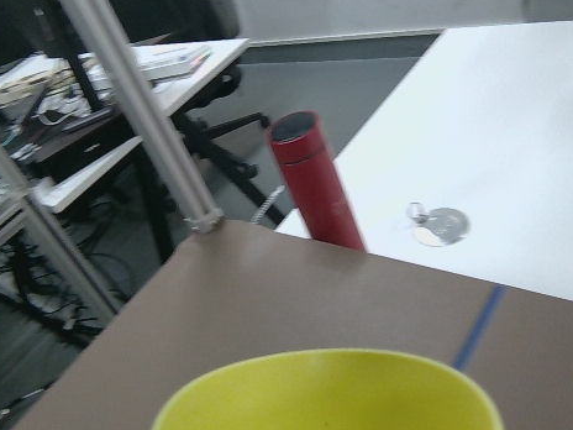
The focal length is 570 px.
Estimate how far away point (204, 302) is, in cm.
66.4
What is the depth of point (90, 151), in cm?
137.7
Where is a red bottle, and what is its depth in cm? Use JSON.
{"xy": [317, 181], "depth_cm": 61.7}
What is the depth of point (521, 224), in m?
0.656
